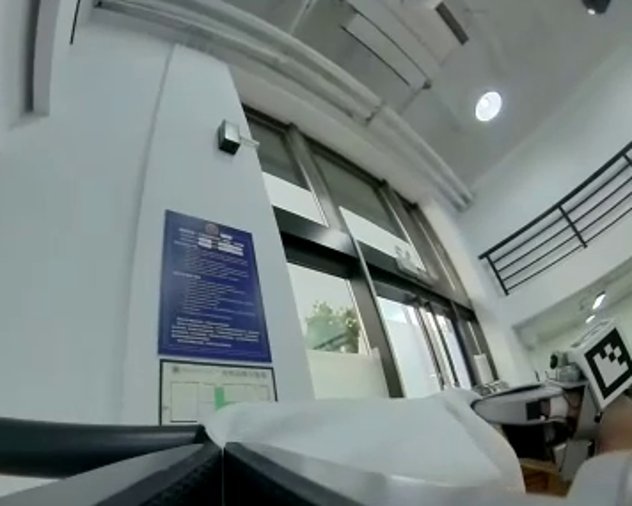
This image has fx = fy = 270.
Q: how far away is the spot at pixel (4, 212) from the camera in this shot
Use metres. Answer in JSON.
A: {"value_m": 0.382}
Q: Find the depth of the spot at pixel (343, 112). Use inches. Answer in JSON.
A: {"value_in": 139.4}
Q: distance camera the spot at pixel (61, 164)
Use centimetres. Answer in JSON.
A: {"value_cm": 57.9}
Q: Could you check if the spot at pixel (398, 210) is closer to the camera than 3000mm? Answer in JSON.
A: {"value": false}
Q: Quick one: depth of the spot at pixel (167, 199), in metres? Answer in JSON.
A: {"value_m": 0.757}
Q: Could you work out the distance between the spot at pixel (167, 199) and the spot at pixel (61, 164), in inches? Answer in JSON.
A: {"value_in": 14.3}
